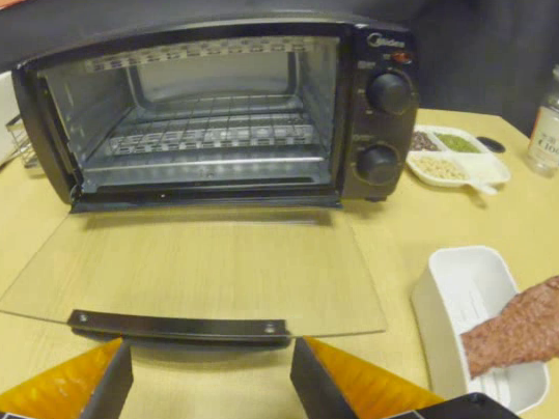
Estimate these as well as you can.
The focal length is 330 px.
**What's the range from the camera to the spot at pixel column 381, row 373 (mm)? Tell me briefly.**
Depth: 109 mm.

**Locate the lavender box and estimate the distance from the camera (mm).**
I can't tell, because I don't see any lavender box.

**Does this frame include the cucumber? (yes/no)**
No.

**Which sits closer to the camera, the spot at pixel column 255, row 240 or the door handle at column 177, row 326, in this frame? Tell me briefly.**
The door handle at column 177, row 326, I think.

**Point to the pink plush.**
I don't see any pink plush in this image.

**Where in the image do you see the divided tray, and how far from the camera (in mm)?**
column 458, row 156, 400 mm

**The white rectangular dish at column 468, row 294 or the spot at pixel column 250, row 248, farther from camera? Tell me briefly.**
The more distant is the spot at pixel column 250, row 248.

